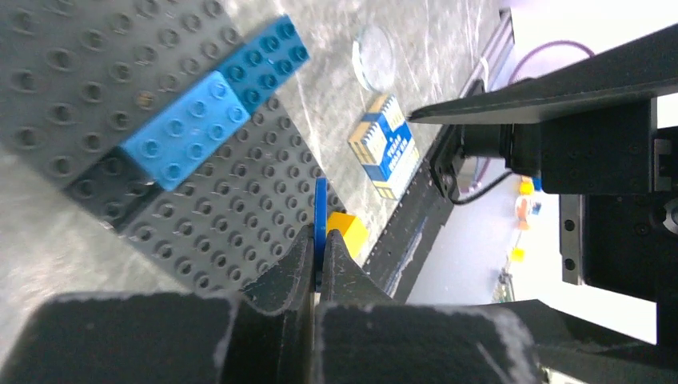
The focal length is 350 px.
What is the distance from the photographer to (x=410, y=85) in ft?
1.315

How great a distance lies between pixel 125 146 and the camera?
0.162 m

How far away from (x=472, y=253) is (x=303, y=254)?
0.600 m

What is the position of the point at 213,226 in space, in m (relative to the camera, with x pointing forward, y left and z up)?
(0.210, 0.076, -0.020)

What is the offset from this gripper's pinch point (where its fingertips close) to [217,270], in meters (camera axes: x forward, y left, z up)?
(0.067, 0.070, -0.030)

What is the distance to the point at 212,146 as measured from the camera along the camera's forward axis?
193 mm

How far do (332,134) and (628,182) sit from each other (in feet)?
0.712

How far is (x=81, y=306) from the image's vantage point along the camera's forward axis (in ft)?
0.110

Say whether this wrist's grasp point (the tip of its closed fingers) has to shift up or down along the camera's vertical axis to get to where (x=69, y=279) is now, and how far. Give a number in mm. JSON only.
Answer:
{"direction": "down", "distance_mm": 27}

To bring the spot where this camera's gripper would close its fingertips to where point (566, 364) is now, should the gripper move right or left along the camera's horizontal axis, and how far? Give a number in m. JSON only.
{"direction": "right", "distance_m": 0.091}

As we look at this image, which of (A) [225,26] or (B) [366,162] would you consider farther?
(B) [366,162]

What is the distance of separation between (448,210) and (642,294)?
36.7 cm

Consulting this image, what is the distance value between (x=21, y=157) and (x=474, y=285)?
698 mm

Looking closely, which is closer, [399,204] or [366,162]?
[366,162]

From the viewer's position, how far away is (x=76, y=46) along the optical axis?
14.9 centimetres

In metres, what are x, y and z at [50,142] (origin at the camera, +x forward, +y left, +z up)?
(0.147, 0.124, 0.022)

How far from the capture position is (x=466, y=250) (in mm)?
614

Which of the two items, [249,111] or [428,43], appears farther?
[428,43]

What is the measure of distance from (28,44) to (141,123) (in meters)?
0.050

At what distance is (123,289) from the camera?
0.643 ft

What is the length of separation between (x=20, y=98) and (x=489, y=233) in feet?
2.404

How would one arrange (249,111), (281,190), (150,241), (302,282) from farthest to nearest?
1. (281,190)
2. (249,111)
3. (150,241)
4. (302,282)

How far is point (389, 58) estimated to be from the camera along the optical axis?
349 millimetres

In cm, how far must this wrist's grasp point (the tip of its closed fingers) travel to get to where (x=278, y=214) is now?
10.2

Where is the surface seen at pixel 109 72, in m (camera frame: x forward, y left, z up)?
(0.159, 0.106, 0.057)

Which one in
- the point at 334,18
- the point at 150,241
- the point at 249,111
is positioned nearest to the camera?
the point at 150,241

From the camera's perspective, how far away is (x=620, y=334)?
134 mm
